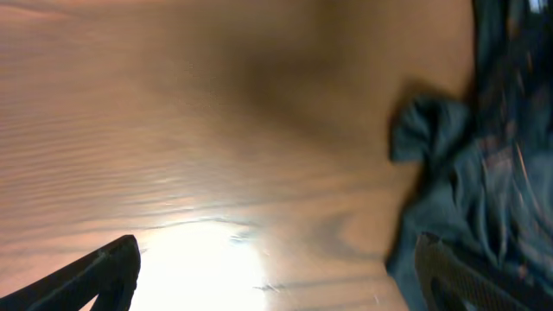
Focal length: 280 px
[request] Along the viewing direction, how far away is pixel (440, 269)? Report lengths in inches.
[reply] 3.2
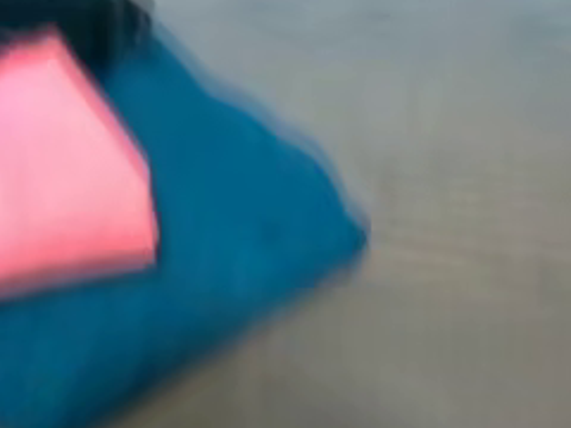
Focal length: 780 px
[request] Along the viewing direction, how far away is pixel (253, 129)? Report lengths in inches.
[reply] 13.1
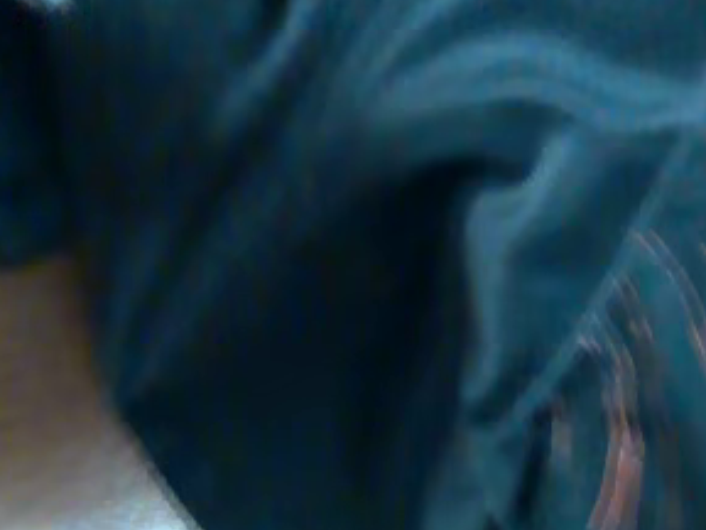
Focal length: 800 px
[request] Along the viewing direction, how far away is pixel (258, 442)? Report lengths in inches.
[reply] 5.4
